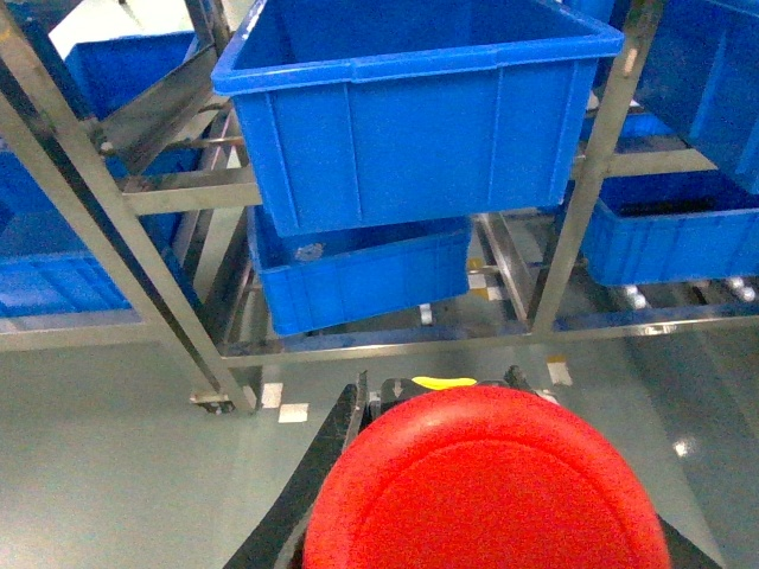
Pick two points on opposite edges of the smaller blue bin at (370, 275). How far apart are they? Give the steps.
Actual size: about 41.9 cm
Opposite edges: (256, 270), (467, 280)
Size in pixels = sqrt((467 - 256)^2 + (280 - 270)^2) = 211 px
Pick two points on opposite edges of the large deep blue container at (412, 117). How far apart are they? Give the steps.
Actual size: about 31.4 cm
Opposite edges: (240, 117), (581, 117)
Size in pixels = 581 - 240 = 341 px
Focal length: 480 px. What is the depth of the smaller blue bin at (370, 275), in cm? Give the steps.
Depth = focal length * actual size / size in pixels = 480 * 41.9 / 211 = 95.3 cm
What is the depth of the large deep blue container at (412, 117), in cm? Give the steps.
Depth = focal length * actual size / size in pixels = 480 * 31.4 / 341 = 44.2 cm
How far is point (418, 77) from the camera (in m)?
0.40
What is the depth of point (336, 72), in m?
0.39
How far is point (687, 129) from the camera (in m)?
0.60
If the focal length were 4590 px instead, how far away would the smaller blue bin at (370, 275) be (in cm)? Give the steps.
Depth = focal length * actual size / size in pixels = 4590 * 41.9 / 211 = 911.5 cm
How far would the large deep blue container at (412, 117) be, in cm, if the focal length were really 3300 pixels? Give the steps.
Depth = focal length * actual size / size in pixels = 3300 * 31.4 / 341 = 303.9 cm
